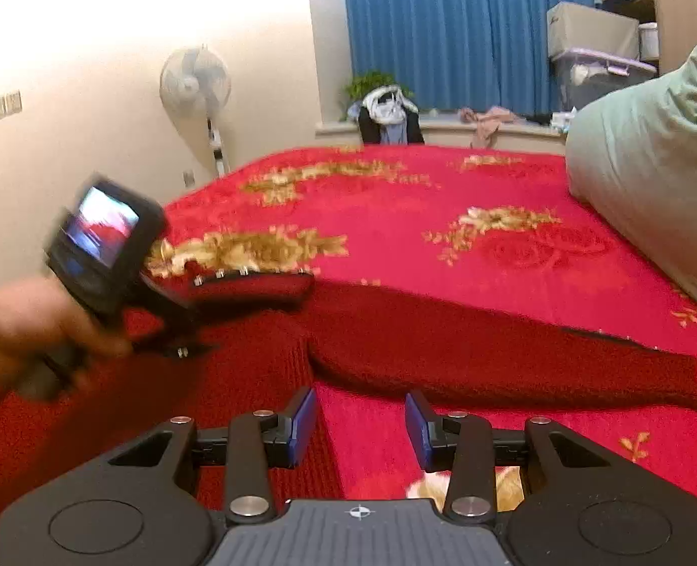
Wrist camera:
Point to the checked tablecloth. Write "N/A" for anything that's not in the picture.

N/A

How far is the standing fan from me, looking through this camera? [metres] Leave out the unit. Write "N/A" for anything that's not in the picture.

1.683

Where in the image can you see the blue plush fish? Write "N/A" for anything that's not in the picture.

N/A

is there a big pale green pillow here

yes

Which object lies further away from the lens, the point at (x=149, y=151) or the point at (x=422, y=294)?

point at (x=149, y=151)

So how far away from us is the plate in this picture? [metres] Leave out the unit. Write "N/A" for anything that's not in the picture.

N/A

